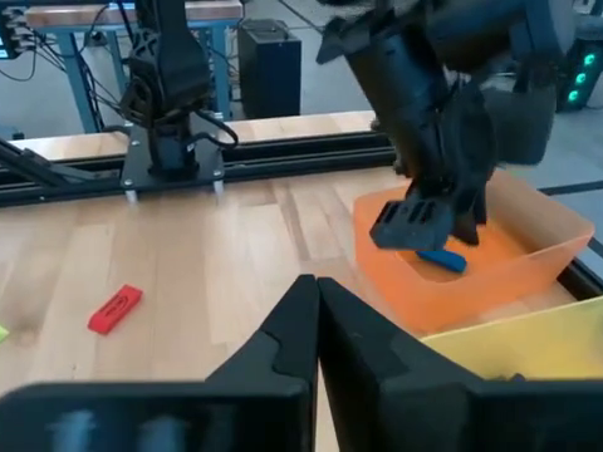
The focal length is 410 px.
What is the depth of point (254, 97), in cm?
209.6
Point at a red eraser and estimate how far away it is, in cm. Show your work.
Pixel: (124, 300)
Endpoints: (93, 330), (135, 288)
Size in pixels = sqrt((135 - 93)**2 + (330 - 288)**2) = 59 px
Actual size ~ 5.0 cm
Depth = focal length * actual size / size in pixels = 410 * 5.0 / 59 = 34.7 cm
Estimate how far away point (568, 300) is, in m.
0.37
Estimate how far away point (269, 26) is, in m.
2.20
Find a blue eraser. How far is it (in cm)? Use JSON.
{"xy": [449, 259], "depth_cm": 41.2}
